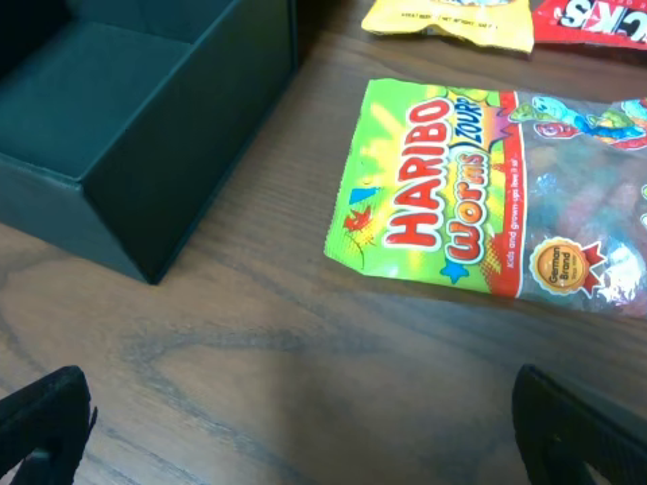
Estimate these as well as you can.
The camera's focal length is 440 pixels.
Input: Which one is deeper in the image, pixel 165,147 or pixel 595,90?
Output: Pixel 595,90 is more distant.
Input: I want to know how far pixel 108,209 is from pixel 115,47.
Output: Estimated: 0.210 m.
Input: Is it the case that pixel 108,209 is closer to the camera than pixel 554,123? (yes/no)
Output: Yes.
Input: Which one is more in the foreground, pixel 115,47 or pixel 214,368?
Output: Pixel 214,368 is nearer the lens.
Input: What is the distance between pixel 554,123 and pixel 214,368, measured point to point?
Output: Straight line: 0.216 m.
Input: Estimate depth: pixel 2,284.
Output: Roughly 0.212 m.
